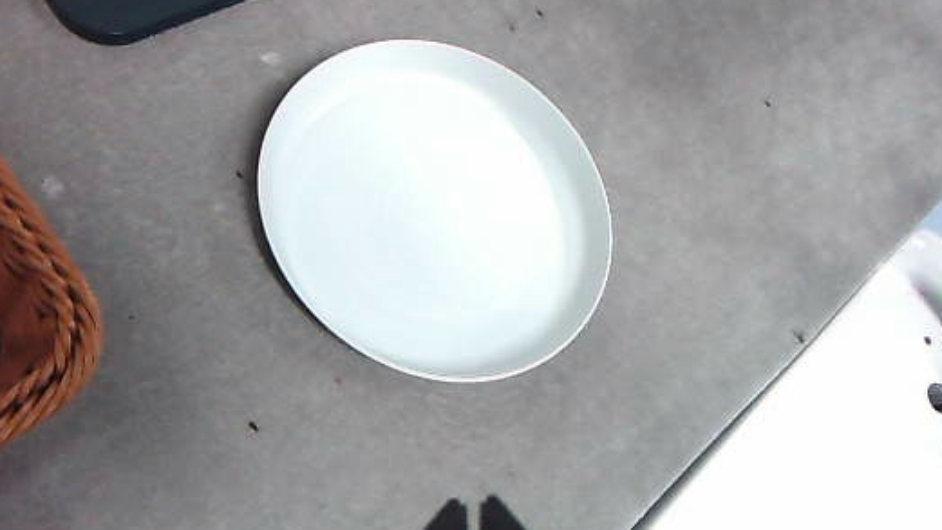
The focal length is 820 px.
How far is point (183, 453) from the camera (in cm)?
35.0
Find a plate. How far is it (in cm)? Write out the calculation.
Position in the image: (434, 210)
Endpoints: (268, 127), (601, 294)
Size in the image = sqrt((601 - 268)**2 + (294 - 127)**2) = 373 px
True size ~ 18.8 cm
Depth = focal length * true size / size in the image = 820 * 18.8 / 373 = 41.3 cm
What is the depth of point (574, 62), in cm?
49.9
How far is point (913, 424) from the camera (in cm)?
50.2
